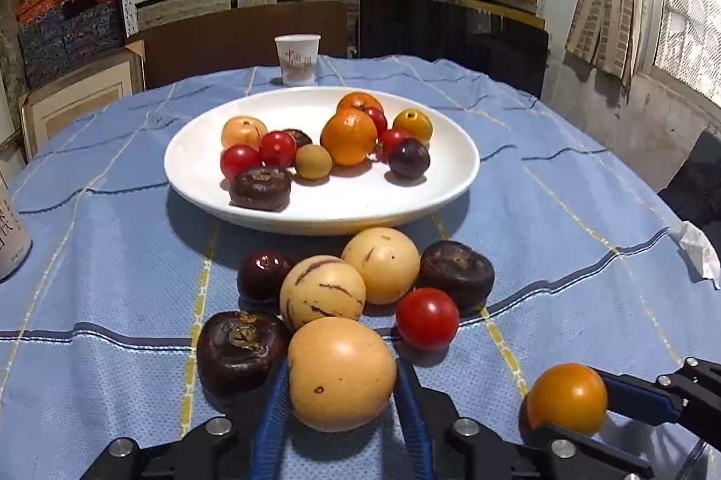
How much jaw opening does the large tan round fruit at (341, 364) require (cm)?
3.6

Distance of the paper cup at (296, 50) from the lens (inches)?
16.2

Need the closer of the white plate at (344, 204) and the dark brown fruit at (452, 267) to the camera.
dark brown fruit

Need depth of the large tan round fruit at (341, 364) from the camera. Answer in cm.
10.4

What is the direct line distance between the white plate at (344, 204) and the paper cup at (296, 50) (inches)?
14.3

